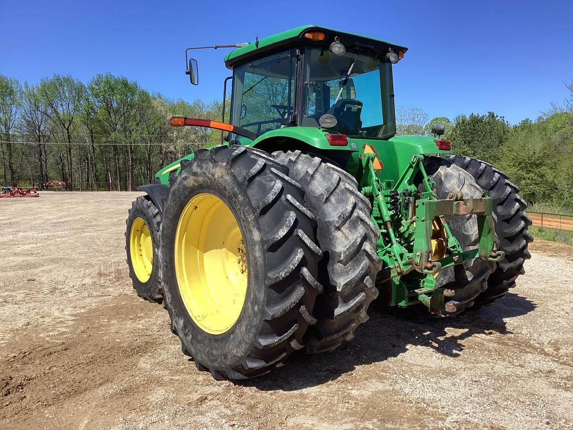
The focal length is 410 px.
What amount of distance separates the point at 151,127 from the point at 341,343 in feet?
154

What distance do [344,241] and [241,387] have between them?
120cm

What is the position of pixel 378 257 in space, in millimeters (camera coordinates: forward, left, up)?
(2586, -580, -271)

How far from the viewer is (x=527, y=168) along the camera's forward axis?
21750 millimetres

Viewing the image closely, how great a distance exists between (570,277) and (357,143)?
4454 millimetres

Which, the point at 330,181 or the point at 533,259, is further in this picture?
the point at 533,259

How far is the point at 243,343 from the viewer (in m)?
2.52

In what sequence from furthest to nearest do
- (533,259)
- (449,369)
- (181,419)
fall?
(533,259) > (449,369) > (181,419)

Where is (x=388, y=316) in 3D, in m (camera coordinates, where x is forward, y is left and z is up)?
(4.10, -1.02, -1.02)

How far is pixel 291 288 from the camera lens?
2.38 m

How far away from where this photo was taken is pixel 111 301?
476cm

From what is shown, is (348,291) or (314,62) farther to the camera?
(314,62)

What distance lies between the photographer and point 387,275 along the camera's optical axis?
9.50 feet

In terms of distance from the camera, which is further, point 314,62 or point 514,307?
point 514,307

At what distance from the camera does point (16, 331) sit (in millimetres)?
3795

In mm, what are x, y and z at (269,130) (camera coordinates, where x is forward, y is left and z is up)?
(3957, 163, 823)

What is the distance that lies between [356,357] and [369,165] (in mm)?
1531

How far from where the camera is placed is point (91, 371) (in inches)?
118

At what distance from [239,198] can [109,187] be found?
48425mm

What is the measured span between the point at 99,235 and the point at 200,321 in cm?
754

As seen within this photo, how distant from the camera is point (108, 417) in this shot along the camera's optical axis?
7.85 feet

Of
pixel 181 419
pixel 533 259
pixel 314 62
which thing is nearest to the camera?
pixel 181 419

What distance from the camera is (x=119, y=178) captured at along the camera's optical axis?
49.8 meters
